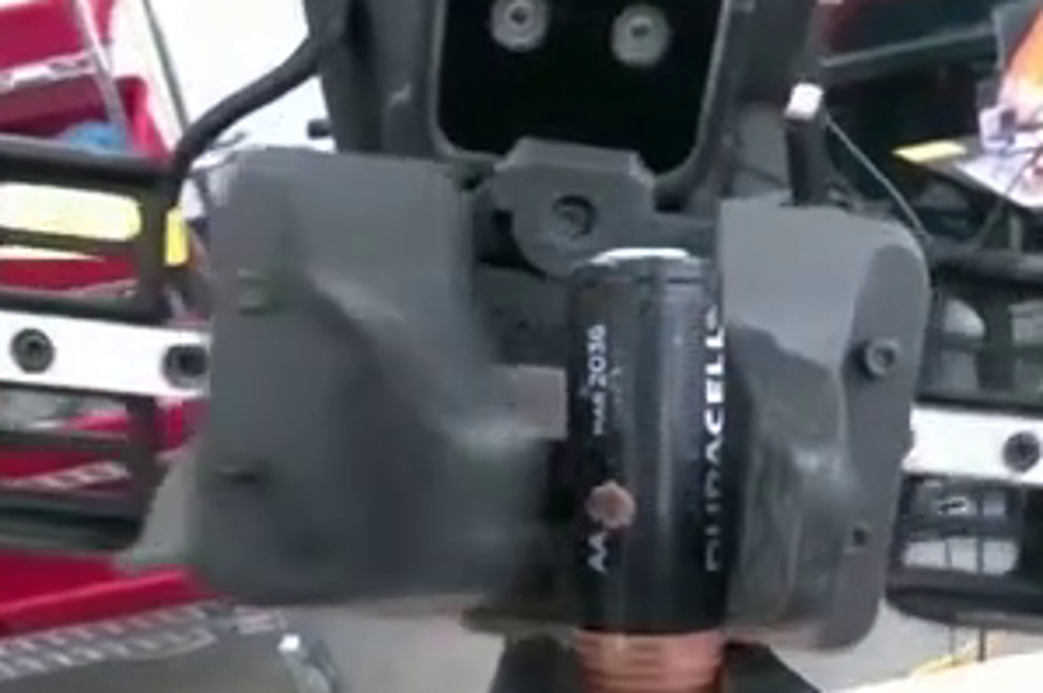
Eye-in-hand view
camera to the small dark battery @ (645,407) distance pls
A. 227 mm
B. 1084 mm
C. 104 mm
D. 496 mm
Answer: C
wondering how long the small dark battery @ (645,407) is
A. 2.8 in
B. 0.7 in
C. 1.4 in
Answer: C
